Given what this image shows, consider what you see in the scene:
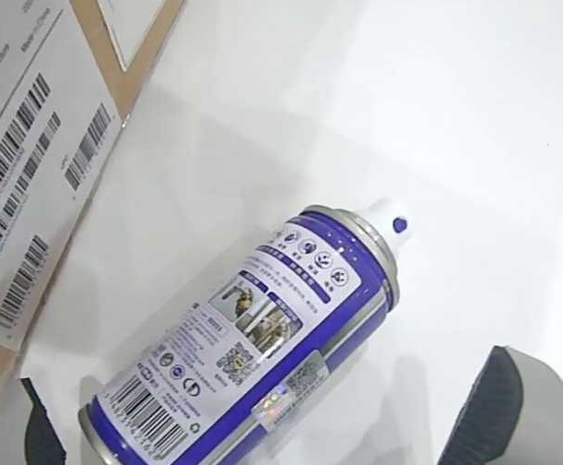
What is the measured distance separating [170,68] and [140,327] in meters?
0.12

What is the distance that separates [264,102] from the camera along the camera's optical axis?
0.20 metres

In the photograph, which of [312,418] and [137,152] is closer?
[312,418]

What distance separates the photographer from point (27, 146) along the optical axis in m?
0.14

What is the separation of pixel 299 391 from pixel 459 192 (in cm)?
11.0

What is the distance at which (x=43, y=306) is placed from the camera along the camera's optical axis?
167 mm

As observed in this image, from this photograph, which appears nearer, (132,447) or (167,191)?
(132,447)

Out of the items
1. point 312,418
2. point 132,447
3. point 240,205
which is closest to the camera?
point 132,447

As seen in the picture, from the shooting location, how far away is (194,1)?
0.23 m

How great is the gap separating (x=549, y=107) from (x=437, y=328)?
0.11m

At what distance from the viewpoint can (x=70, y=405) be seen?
0.15 meters

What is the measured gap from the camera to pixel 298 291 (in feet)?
0.40

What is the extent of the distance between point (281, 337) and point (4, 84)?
0.332 ft

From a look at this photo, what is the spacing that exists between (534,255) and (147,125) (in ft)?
0.54

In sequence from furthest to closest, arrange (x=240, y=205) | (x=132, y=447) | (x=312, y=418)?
(x=240, y=205)
(x=312, y=418)
(x=132, y=447)

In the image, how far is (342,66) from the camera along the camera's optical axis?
0.693ft

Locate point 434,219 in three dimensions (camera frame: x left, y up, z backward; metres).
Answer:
(-0.060, 0.004, -0.180)

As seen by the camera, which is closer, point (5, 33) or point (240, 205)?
point (5, 33)

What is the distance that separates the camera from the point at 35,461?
0.275 feet

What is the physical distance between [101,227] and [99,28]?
0.07 m

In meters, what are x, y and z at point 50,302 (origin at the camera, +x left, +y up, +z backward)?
(0.089, -0.027, -0.168)

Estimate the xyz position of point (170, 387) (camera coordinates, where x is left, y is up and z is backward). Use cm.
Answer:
(2.9, -4.1, -11.0)

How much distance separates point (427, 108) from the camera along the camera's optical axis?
0.20 m
